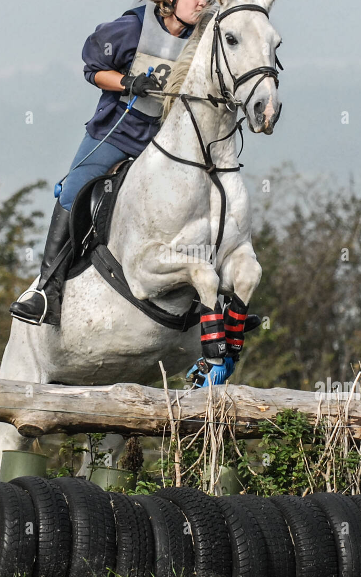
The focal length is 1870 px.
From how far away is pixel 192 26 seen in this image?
38.6 ft

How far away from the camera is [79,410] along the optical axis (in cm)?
943

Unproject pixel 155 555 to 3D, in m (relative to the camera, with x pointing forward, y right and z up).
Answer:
(7.48, -0.10, -1.06)

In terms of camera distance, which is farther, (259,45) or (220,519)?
(259,45)

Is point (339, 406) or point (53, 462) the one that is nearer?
point (339, 406)

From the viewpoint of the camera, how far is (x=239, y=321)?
36.2 feet

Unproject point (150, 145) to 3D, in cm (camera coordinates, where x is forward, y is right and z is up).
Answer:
(1127, -18, 86)

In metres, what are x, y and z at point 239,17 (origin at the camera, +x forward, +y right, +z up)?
(10.47, 0.33, 1.51)

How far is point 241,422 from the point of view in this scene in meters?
9.86

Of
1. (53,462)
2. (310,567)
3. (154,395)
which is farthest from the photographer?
(53,462)

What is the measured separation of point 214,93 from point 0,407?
8.52 ft

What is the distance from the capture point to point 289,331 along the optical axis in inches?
1545

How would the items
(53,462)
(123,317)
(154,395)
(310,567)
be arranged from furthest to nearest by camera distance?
(53,462) > (123,317) > (154,395) > (310,567)

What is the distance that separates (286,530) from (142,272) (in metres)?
3.45

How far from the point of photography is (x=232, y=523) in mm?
7719

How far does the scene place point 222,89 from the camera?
10619mm

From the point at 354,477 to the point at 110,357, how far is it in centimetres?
243

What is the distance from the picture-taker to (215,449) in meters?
9.57

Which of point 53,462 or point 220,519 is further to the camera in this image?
point 53,462

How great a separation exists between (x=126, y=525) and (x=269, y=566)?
598mm

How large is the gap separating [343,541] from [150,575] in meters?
0.90

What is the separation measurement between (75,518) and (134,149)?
512 centimetres

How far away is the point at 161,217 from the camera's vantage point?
10.8 m
